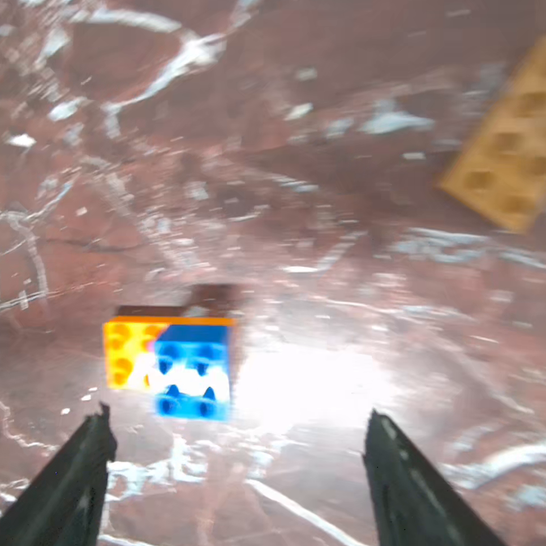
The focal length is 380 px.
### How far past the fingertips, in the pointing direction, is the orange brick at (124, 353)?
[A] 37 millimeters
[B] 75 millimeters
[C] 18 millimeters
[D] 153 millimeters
[B] 75 millimeters

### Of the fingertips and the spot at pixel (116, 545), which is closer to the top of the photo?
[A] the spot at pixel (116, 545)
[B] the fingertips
[B] the fingertips

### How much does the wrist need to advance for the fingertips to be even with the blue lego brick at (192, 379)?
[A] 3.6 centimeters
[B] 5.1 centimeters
[B] 5.1 centimeters

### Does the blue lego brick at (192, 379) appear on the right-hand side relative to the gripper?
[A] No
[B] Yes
[A] No

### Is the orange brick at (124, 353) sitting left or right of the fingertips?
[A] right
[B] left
[B] left

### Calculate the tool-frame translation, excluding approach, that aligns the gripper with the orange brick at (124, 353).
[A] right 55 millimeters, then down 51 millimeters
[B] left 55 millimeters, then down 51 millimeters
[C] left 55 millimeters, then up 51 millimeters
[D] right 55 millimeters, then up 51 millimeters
[B] left 55 millimeters, then down 51 millimeters

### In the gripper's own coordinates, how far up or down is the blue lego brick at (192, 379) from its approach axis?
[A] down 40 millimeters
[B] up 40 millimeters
[A] down 40 millimeters

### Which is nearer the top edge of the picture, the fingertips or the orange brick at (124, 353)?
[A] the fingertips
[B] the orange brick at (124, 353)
[B] the orange brick at (124, 353)

